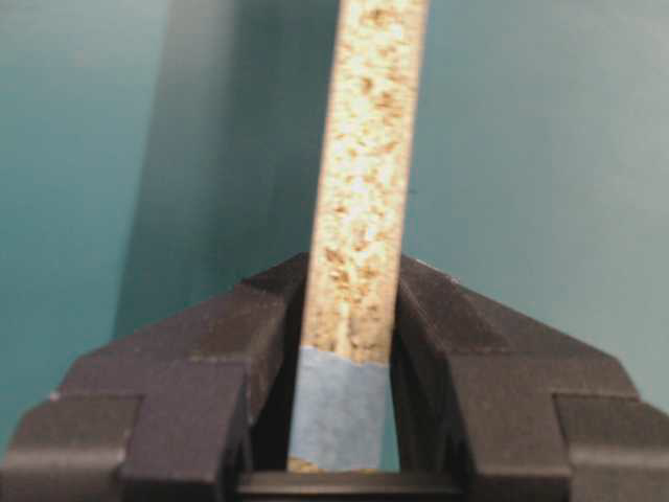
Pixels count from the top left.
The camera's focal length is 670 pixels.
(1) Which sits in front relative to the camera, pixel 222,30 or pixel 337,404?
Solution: pixel 337,404
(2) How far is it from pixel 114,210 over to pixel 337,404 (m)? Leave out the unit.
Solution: 0.077
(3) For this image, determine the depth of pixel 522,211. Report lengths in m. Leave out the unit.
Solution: 0.170
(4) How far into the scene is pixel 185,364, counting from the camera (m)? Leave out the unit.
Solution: 0.087
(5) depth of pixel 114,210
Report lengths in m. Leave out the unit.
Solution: 0.160
